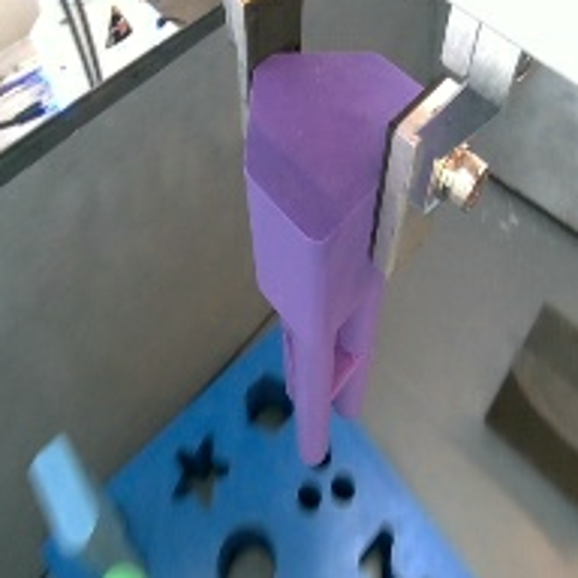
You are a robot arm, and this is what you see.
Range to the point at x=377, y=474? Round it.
37 cm.
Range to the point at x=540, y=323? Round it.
46 cm.
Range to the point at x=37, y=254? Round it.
38 cm.
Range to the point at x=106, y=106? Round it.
40 cm.
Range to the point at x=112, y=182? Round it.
41 cm.
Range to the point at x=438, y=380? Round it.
46 cm.
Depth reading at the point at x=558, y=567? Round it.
38 cm.
